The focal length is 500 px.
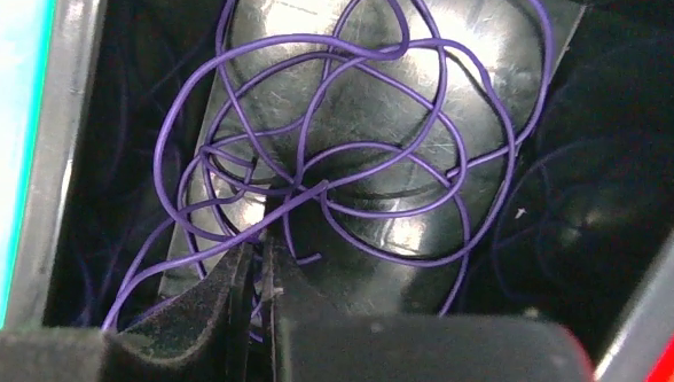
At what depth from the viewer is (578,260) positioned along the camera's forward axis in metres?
0.110

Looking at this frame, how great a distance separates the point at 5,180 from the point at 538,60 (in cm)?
14.2

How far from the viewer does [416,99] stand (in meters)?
0.156

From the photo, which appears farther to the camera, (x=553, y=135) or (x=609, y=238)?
(x=553, y=135)

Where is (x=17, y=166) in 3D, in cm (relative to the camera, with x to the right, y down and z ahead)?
(-6.0, -0.5, 8.7)

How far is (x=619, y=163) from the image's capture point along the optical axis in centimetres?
10.8

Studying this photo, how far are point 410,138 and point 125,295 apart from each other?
0.322 ft

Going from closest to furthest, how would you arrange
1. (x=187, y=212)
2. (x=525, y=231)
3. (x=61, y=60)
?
(x=61, y=60) < (x=525, y=231) < (x=187, y=212)

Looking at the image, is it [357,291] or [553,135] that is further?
[357,291]

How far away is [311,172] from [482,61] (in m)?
0.062

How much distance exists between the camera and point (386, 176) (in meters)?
0.163

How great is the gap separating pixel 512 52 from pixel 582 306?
0.263ft

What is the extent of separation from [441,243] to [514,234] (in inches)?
1.06

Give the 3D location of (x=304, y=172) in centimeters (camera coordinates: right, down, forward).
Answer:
(-1.1, -0.6, 16.1)

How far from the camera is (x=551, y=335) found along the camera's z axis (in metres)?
0.035

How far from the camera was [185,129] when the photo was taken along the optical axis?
0.483 feet

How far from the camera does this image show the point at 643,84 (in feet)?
0.357

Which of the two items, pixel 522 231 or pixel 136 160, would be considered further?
pixel 522 231

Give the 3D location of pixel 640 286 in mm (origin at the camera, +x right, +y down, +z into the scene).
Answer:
(51, 16, 90)

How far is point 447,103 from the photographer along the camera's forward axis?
0.515 feet

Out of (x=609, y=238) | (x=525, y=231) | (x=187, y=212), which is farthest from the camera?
(x=187, y=212)

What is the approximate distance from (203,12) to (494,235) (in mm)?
108

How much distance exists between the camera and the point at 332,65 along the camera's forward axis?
6.10 inches
